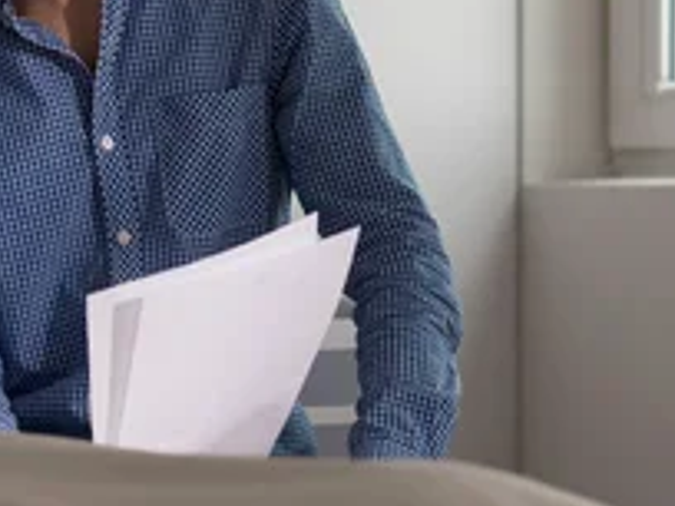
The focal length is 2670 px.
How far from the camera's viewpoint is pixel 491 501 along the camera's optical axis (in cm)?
122

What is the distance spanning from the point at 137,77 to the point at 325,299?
1.28 feet

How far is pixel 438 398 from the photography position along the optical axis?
2354mm

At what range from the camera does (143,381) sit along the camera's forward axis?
2006 mm

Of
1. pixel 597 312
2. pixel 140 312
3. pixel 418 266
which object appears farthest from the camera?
pixel 597 312

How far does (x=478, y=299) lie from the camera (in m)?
4.01

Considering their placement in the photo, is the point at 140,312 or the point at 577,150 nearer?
the point at 140,312

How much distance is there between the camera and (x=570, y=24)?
4.07 m

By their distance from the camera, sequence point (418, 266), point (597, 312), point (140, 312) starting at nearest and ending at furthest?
point (140, 312) < point (418, 266) < point (597, 312)

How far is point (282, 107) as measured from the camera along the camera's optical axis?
2523mm

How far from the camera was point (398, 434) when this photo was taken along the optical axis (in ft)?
7.61

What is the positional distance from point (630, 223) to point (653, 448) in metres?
0.32

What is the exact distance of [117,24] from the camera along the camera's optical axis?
8.19ft

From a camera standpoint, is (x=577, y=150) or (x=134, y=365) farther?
(x=577, y=150)

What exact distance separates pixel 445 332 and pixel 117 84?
1.27 feet

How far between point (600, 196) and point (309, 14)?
143 centimetres

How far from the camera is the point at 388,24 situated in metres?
3.97

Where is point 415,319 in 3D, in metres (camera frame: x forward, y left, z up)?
(2.38, -0.07, -0.06)

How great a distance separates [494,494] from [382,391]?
1.13 m

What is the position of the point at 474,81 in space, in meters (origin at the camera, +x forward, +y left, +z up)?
(4.01, -0.20, 0.26)

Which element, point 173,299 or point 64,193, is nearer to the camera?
point 173,299

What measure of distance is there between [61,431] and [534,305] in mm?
1649

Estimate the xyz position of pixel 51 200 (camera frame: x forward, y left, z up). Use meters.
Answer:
(2.48, 0.27, 0.05)
